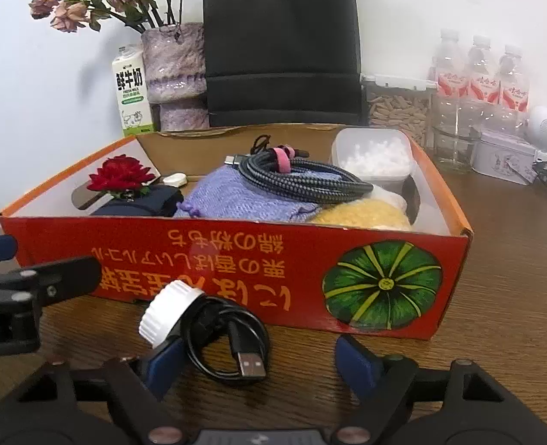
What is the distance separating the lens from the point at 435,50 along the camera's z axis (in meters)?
0.462

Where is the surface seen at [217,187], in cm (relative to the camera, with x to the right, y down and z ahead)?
(-4.0, -2.5, 22.9)

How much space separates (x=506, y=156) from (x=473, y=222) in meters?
0.211

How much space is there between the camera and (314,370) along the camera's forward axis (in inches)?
5.94

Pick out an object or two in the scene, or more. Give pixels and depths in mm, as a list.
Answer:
- red box (243, 275): 162 mm
- worktop (519, 320): 164 mm

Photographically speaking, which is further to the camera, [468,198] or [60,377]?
[468,198]

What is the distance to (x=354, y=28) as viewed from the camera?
400 millimetres

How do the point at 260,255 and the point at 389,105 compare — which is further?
the point at 389,105

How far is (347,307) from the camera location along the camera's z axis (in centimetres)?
15.8

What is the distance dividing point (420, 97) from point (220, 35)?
1.095ft

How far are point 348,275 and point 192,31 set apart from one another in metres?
0.540

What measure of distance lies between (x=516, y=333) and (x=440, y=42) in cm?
51.6

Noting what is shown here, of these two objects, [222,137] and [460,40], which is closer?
[222,137]

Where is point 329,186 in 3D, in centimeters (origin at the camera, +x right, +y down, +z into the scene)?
(3.3, -2.2, 18.7)

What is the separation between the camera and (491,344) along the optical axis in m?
0.152

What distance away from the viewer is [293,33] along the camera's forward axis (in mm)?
438

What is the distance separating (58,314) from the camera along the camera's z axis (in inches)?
7.61

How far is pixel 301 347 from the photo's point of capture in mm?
165
